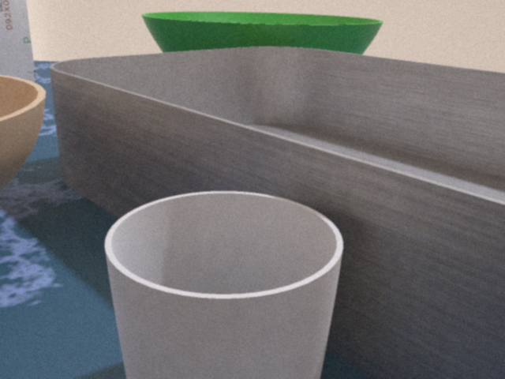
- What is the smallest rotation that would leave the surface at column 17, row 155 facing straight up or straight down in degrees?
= 66
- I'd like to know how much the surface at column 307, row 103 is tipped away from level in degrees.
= 90
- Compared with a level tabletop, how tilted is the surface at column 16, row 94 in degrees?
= 79
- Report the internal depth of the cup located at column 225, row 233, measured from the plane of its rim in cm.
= 4.2
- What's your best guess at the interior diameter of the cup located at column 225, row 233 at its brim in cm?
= 5.2
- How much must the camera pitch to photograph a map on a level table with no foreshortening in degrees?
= 69
